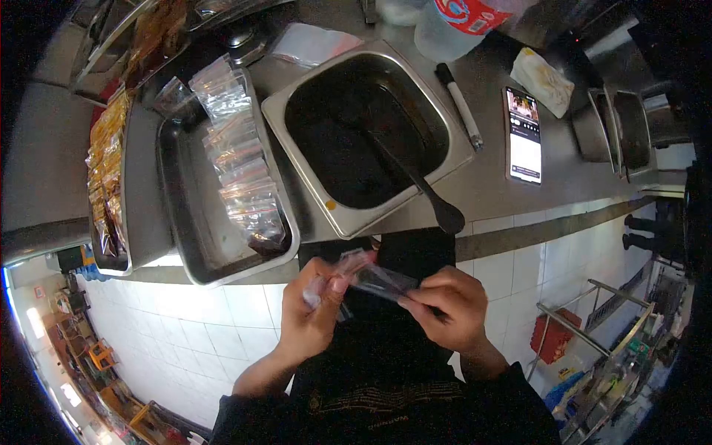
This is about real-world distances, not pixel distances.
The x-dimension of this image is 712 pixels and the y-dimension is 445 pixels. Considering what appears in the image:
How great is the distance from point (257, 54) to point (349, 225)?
336 mm

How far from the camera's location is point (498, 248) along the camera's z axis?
3.658 ft

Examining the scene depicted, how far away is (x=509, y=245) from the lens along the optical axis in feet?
3.695

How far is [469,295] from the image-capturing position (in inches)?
7.94

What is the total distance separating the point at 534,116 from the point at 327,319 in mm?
453

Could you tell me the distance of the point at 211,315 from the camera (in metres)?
1.267

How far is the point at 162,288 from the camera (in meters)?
1.205

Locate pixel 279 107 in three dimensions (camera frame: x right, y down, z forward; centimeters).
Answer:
(-7.7, -11.9, 21.1)

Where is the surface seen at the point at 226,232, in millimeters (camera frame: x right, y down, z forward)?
(-195, 19, 315)

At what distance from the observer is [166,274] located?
1340 millimetres

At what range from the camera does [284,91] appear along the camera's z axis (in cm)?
21.2

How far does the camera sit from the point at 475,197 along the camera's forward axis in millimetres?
303

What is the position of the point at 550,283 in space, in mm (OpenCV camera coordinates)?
(1401, 449, 1115)

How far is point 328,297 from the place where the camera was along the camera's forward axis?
223 mm
